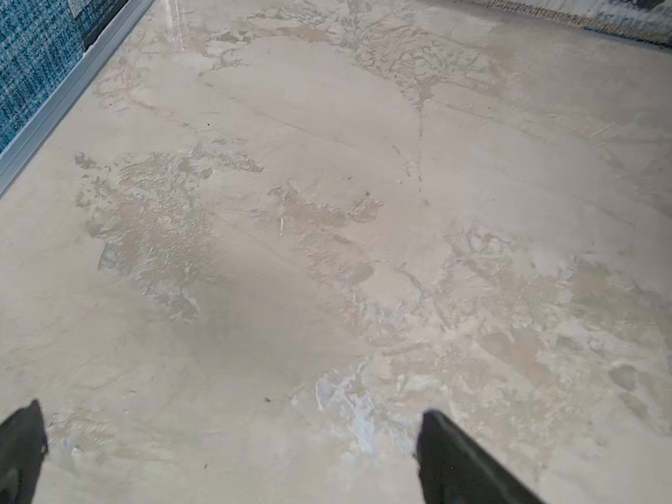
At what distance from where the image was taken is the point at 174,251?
8.78 inches

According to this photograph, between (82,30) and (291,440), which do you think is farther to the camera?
(82,30)

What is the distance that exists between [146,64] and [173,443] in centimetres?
26.3

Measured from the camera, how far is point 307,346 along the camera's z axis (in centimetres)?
21.7

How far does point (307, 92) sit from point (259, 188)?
0.094 metres

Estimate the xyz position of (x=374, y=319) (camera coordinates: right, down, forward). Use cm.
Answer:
(1.8, 3.4, 23.2)

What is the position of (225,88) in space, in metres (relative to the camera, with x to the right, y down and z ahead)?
(-0.087, -0.122, 0.285)

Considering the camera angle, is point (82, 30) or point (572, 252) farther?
point (82, 30)

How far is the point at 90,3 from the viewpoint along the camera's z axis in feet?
1.041

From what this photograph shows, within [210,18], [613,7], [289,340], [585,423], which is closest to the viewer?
[289,340]

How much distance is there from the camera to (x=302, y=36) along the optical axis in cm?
32.5

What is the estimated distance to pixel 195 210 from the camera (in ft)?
0.777

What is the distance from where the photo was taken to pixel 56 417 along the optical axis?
0.175 m

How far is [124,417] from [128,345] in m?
0.034

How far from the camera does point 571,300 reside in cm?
26.7

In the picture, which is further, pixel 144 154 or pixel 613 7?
pixel 613 7

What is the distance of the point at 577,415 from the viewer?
238 millimetres

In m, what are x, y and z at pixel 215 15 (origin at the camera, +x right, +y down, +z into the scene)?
(-0.107, -0.201, 0.318)

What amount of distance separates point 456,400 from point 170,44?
0.315m

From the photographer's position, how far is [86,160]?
23.4 cm

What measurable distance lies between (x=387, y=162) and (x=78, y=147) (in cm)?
22.3

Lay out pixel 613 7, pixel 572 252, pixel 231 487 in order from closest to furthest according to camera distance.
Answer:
pixel 231 487, pixel 572 252, pixel 613 7

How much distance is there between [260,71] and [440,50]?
0.153 meters
